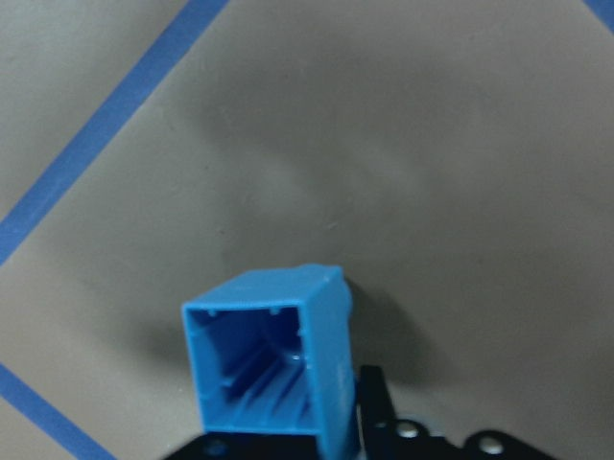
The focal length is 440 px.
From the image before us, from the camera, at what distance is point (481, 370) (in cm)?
16.4

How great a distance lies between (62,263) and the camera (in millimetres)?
155

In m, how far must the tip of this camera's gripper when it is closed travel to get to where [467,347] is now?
0.048

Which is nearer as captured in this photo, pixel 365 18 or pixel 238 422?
pixel 238 422

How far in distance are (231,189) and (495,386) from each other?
0.395 ft

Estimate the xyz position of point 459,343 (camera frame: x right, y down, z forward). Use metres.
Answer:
(0.054, 0.041, 0.162)

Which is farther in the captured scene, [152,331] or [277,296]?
[152,331]

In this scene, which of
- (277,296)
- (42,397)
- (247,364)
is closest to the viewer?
(277,296)

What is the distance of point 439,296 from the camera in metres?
0.160

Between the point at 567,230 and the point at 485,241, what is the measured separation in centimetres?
3.0

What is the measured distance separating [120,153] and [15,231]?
0.046 metres

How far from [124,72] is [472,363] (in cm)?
15.9

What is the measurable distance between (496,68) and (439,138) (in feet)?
0.099

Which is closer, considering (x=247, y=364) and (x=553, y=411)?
(x=247, y=364)

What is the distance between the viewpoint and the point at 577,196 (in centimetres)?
15.8

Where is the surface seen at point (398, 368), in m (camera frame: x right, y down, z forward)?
(0.032, 0.050, 0.162)

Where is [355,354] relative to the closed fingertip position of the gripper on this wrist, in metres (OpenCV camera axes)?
(0.004, -0.013, 0.001)

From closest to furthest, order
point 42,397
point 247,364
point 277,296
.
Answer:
point 277,296 → point 247,364 → point 42,397

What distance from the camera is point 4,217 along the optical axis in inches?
6.00

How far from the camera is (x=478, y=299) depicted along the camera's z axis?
6.33 inches

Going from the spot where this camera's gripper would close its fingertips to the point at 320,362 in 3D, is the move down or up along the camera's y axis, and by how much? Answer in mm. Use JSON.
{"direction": "up", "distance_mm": 24}

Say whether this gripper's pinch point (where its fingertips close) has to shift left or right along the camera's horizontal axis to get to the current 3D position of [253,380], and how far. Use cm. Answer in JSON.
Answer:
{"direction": "left", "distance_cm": 3.0}

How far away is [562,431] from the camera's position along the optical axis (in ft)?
0.551

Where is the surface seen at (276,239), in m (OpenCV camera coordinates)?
(-0.011, 0.003, 0.156)

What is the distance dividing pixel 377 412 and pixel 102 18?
15.1 centimetres

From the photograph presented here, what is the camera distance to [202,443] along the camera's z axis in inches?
4.24

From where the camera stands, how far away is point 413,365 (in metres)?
0.162
